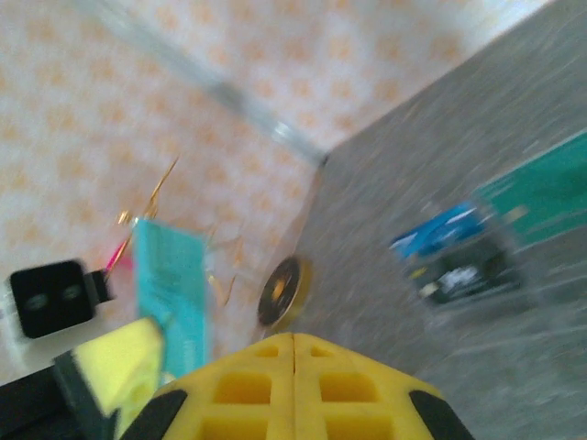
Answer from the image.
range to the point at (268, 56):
75 cm
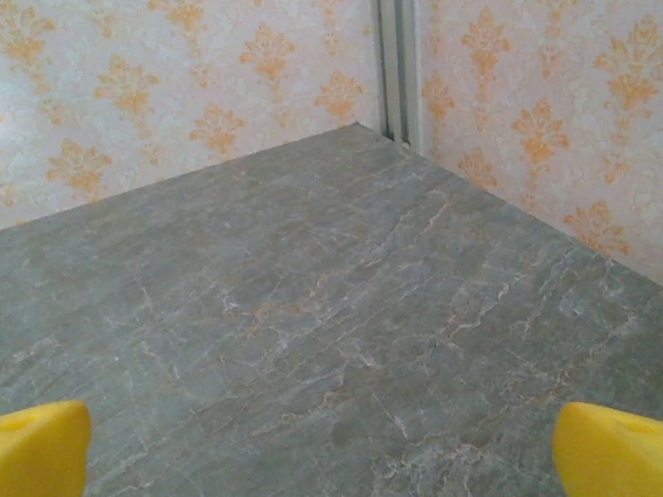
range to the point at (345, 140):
51 cm
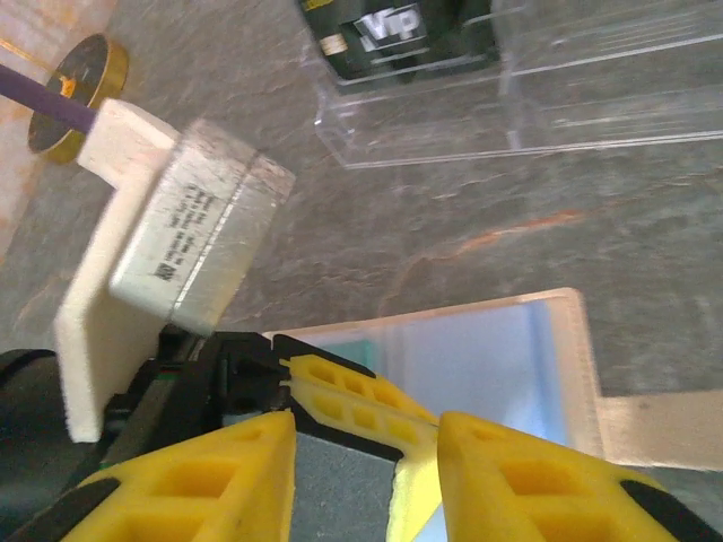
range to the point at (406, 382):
20 cm
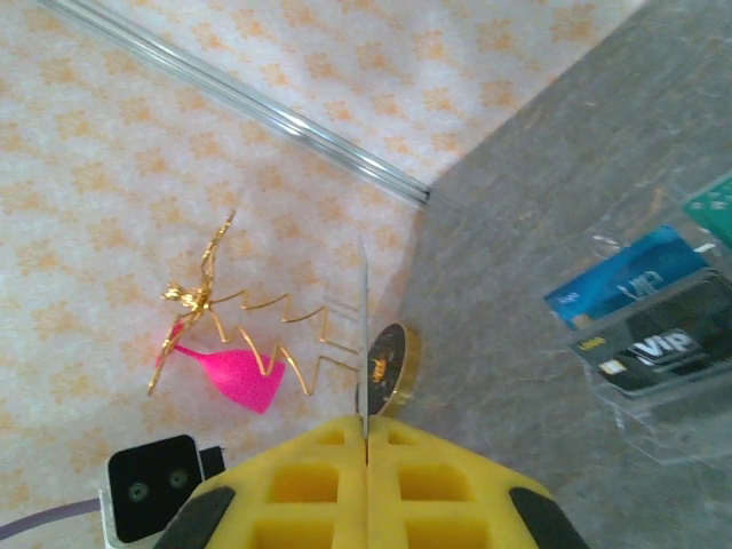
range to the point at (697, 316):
23 cm
